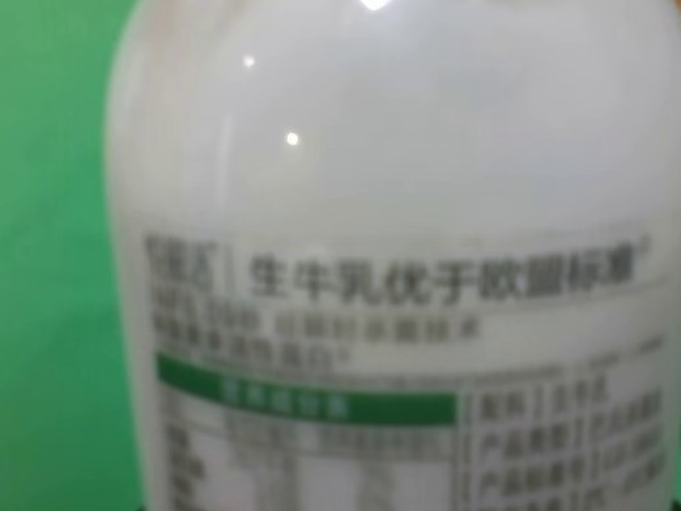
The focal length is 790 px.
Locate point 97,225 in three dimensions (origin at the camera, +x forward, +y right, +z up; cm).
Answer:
(37.4, -11.2, 1.4)

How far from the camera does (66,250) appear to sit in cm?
36.8

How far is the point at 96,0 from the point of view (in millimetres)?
420

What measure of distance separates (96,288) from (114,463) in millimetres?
79

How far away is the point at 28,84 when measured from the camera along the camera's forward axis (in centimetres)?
39.9

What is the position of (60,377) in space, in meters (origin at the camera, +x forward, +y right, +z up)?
(0.346, -0.119, -0.052)

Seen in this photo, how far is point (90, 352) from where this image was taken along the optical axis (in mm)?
350

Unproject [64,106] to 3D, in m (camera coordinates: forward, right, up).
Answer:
(0.396, -0.133, 0.072)

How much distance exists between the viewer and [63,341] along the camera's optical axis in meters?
0.351

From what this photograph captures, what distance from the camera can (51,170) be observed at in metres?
0.383

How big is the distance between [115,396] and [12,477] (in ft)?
0.163

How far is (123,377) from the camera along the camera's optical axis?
0.348m

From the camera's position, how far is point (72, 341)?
1.154 ft

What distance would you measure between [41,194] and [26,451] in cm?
11.8

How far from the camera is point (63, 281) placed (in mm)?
362
